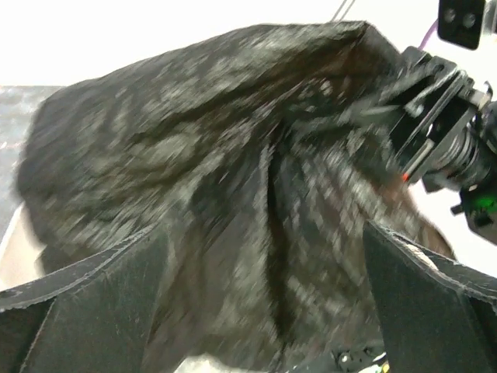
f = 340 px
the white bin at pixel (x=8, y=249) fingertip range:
23.6 cm.
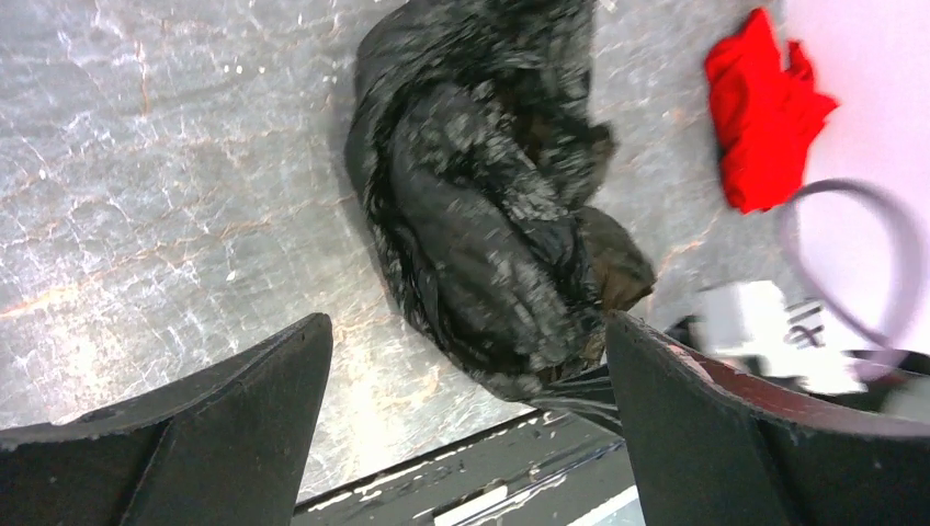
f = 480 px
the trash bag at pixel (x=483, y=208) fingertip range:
15.8 cm.
